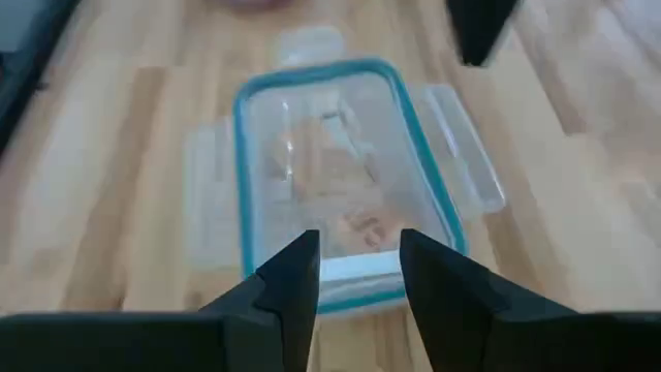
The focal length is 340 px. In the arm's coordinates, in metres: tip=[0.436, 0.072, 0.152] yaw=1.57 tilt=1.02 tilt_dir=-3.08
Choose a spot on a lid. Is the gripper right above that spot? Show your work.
Lid: at (338, 176)
Spot straight below the gripper: (373, 346)
Error right in the picture: about -0.018 m
Error up in the picture: about 0.126 m
Picture right, in the arm's axes = (cos(yaw), sin(yaw)) = (cos(1.57), sin(1.57)) = (0.001, 1.000)
Picture up, in the arm's axes = (-sin(yaw), cos(yaw)) = (-1.000, 0.001)
Move = error right * picture right + error up * picture up = -0.018 * (0.001, 1.000) + 0.126 * (-1.000, 0.001) = (-0.126, -0.018) m
Goal = tip + move = (0.436, 0.072) + (-0.126, -0.018) = (0.310, 0.054) m
Length of the move = sqrt((-0.126)^2 + (-0.018)^2) = 0.127 m
Lined up (within 0.02 m)? 0.127 >= 0.02, so no
